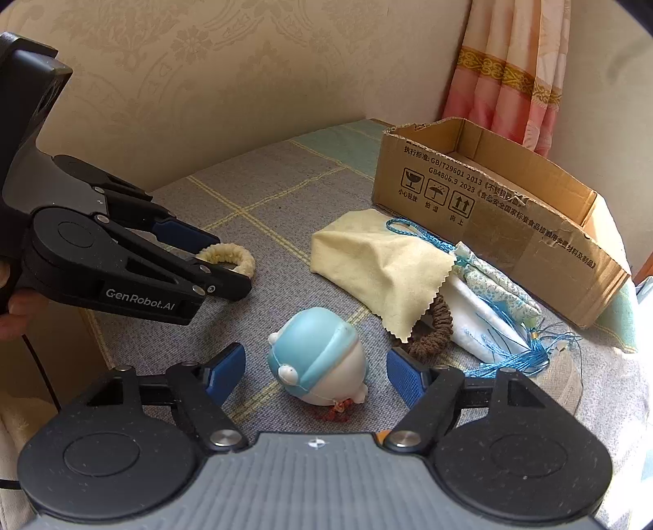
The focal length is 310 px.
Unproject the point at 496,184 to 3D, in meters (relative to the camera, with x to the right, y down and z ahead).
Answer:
(0.138, -0.074, 0.197)

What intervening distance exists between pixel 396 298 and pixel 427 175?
0.123 meters

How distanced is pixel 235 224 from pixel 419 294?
0.165m

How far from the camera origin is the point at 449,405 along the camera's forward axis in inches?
3.02

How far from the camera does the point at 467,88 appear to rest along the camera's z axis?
639 mm

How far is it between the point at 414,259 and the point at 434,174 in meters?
0.096

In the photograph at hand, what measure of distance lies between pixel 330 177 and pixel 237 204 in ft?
0.359

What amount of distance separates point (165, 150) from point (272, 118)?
0.529 ft

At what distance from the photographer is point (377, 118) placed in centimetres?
55.8

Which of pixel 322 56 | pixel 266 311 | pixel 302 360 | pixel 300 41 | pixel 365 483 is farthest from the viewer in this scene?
pixel 322 56

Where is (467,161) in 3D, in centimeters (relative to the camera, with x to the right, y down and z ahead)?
(22.7, -17.8, 39.4)

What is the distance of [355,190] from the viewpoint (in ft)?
1.019

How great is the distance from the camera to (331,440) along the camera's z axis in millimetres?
63

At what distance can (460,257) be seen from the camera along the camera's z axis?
18.8 centimetres

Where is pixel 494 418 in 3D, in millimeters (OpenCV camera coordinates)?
(45, 36, 62)

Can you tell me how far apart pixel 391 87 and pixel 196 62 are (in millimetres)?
428

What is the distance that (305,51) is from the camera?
13.39 inches

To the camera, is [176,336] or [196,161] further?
[196,161]

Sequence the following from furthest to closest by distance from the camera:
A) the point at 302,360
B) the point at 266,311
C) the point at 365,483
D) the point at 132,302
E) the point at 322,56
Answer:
1. the point at 322,56
2. the point at 266,311
3. the point at 302,360
4. the point at 132,302
5. the point at 365,483

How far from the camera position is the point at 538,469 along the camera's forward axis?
0.042 metres

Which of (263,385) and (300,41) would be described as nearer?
(263,385)

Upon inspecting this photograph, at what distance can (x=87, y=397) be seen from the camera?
67 mm

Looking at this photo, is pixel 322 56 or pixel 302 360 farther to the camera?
pixel 322 56
